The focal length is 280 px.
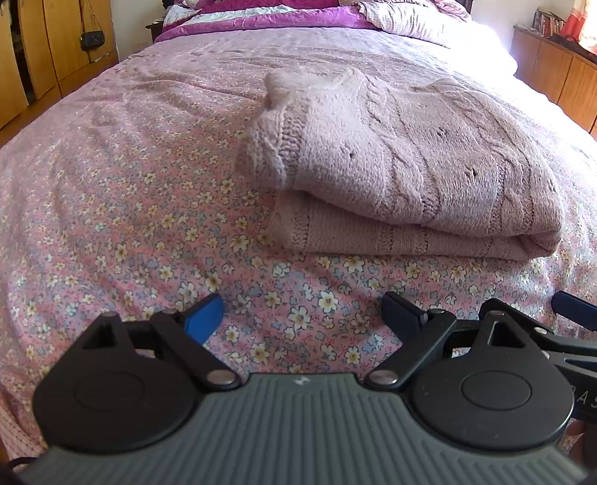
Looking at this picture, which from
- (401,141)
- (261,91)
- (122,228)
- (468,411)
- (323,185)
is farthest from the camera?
(261,91)

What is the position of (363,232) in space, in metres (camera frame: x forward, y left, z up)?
(0.145, -0.032, -0.002)

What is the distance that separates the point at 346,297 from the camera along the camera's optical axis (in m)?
0.146

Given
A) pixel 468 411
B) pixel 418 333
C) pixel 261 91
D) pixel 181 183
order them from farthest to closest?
1. pixel 261 91
2. pixel 181 183
3. pixel 418 333
4. pixel 468 411

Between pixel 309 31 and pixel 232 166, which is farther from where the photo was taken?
pixel 309 31

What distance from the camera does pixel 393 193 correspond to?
123mm

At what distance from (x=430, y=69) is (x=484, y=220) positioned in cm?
54.7

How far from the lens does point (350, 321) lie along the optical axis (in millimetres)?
138

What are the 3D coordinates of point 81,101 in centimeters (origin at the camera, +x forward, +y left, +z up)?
(39.5, 46.7, 27.0)

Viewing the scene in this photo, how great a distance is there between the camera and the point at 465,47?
0.989 m

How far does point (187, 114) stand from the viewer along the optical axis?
27.5 cm

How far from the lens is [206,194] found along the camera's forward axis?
0.188m

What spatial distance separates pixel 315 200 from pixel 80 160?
26.8cm

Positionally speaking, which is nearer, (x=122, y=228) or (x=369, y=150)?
(x=369, y=150)

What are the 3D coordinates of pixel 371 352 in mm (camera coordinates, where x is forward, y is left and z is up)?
(130, -35, -63)

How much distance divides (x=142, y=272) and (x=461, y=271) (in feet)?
0.654

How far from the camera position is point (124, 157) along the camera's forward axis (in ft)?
0.722

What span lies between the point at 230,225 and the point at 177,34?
1375mm

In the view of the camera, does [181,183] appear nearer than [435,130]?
No

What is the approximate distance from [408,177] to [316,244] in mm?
59

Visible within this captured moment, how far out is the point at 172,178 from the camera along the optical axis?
0.645ft

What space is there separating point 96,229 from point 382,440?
8.46 inches

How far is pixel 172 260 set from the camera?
156 millimetres
